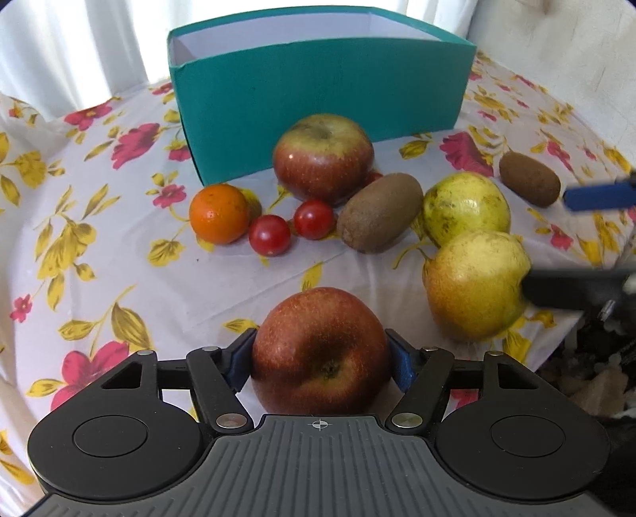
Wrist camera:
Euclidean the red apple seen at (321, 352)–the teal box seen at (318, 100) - 187 millimeters
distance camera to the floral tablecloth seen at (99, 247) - 196 millimeters
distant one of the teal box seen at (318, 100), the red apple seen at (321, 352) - the teal box
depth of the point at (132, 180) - 239 millimeters
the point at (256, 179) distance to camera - 235 millimeters
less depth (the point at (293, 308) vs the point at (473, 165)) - the point at (293, 308)
